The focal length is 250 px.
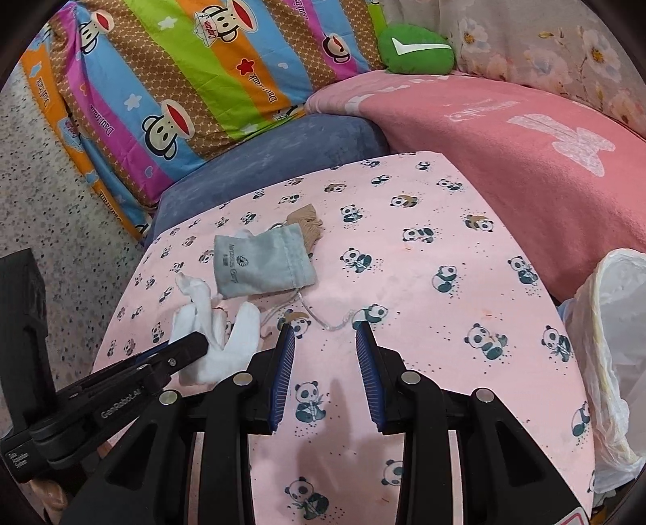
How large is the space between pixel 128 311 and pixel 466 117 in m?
0.72

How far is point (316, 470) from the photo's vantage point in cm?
13.8

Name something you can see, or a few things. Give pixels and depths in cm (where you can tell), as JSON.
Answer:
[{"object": "blue cushion", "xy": [282, 149], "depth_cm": 64.2}, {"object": "striped monkey-print pillow", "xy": [182, 80], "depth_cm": 55.1}, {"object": "brown scrap", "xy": [306, 219], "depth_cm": 30.3}, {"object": "white trash bag", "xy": [605, 344]}, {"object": "pink blanket", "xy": [525, 133]}, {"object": "green plush", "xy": [416, 49]}]

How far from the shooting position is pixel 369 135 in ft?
2.08

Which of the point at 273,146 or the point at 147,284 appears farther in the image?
the point at 273,146

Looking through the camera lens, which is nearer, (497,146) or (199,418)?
(199,418)

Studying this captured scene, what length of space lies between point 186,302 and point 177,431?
0.29 metres

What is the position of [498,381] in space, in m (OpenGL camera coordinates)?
(0.127, -0.080, -0.137)

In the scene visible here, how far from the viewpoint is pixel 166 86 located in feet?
1.77

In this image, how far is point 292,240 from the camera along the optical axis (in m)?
0.25

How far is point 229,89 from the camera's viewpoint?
66.1 cm

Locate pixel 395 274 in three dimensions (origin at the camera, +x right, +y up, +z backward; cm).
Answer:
(6.8, -0.2, -23.3)

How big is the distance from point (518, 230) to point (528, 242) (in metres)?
0.03

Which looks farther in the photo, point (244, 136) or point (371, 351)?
point (244, 136)

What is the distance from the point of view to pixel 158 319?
0.30 m

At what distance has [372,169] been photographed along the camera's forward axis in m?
0.38

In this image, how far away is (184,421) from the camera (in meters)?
0.06

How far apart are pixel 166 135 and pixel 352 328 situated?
896mm
